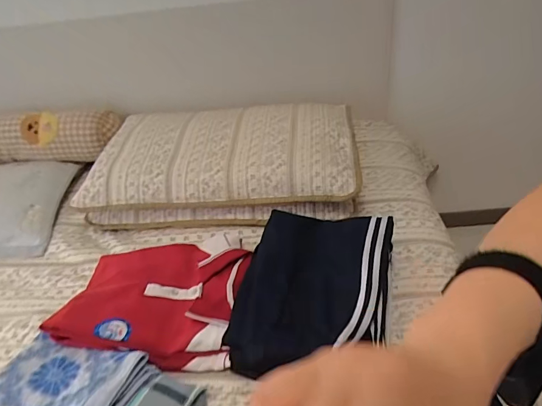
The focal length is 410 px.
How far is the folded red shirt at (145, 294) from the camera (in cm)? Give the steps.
Edges: (43, 322), (229, 320)
Physical size: about 35.7 cm
Apparent size = sqrt((229 - 43)^2 + (322 - 320)^2) = 186 px
Distance from the camera = focal length * physical size / apparent size = 410 * 35.7 / 186 = 78.7 cm
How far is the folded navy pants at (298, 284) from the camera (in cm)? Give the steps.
Edges: (235, 295), (388, 294)
Physical size: about 26.0 cm
Apparent size = sqrt((388 - 235)^2 + (295 - 294)^2) = 153 px
Distance from the camera = focal length * physical size / apparent size = 410 * 26.0 / 153 = 69.7 cm
